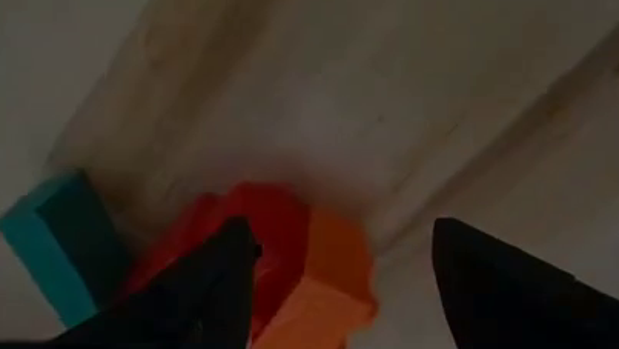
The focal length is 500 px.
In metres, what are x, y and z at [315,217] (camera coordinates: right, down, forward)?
(0.002, 0.012, 0.143)

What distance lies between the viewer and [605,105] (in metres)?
0.128

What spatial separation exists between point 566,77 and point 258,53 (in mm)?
79

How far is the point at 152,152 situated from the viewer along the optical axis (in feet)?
0.473

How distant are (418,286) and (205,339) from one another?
10.4cm

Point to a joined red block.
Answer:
[263, 237]

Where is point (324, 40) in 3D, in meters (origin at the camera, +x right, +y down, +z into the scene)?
(0.004, -0.034, 0.126)

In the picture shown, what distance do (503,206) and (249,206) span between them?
73mm

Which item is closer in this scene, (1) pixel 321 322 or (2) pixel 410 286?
(1) pixel 321 322

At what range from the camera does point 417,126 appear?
0.135m

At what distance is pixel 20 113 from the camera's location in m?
0.141

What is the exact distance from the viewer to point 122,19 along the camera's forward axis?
12.7cm

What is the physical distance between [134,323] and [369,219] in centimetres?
9.6

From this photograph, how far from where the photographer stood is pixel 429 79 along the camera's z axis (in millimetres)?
128

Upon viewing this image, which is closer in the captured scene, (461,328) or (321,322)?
(461,328)

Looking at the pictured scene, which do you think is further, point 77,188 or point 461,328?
point 77,188

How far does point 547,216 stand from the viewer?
14.4 cm

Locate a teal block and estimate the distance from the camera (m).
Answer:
(62,237), 0.136 m

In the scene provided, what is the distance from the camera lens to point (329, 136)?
138mm
